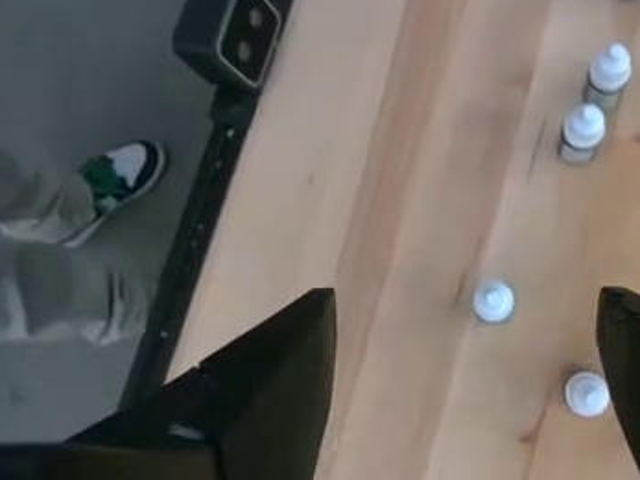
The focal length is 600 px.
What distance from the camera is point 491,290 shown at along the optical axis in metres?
0.243

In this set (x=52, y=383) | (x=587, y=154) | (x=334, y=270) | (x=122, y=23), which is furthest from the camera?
(x=122, y=23)

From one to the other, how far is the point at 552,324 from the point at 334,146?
144mm

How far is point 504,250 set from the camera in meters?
0.287

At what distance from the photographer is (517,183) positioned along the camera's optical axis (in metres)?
0.289

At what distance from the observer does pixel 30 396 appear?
1.324 metres

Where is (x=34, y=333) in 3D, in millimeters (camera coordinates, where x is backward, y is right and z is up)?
(-1040, -444, -146)

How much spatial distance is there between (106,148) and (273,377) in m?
1.400

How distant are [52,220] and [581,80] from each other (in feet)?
3.689

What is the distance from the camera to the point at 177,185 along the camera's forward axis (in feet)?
4.318

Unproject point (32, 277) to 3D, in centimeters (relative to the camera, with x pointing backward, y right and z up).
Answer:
(-101.9, -43.9, -5.7)

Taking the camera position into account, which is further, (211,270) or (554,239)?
(211,270)

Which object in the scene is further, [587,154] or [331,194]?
[331,194]

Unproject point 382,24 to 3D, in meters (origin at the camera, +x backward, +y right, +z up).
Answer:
(-0.323, 0.035, 0.118)

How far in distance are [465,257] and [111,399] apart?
3.695ft

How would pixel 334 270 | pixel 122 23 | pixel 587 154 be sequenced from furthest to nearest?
pixel 122 23
pixel 334 270
pixel 587 154

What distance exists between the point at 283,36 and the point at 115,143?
44.16 inches

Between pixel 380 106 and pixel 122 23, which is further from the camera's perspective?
pixel 122 23

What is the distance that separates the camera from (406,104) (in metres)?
0.312

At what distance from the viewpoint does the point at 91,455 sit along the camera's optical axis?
4.1cm

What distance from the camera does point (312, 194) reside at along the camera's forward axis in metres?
0.320

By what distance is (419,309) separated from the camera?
295mm

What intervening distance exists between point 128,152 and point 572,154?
1.142 metres
